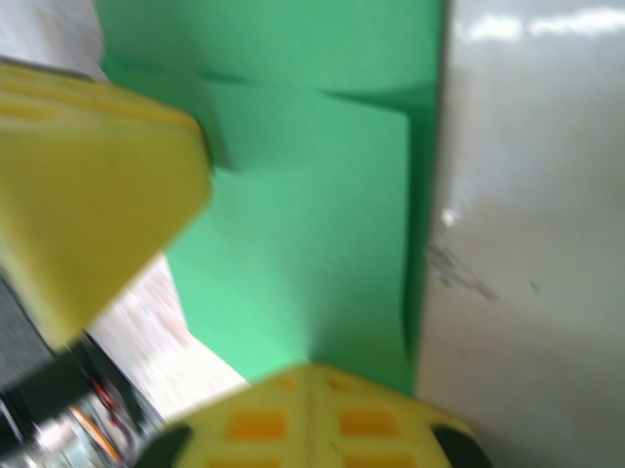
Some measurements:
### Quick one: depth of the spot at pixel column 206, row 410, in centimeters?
6.8 cm

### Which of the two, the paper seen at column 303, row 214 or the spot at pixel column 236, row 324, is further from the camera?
The spot at pixel column 236, row 324

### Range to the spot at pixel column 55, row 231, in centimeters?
5.1 cm

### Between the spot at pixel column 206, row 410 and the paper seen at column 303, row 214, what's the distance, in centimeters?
3.9 cm

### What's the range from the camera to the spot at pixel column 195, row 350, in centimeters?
15.2 cm

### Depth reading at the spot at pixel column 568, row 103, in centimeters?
3.7 cm

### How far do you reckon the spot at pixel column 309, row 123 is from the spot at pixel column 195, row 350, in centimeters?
12.0 cm

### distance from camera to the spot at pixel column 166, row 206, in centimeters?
7.0 cm

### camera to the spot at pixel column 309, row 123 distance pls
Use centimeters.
6.1 cm

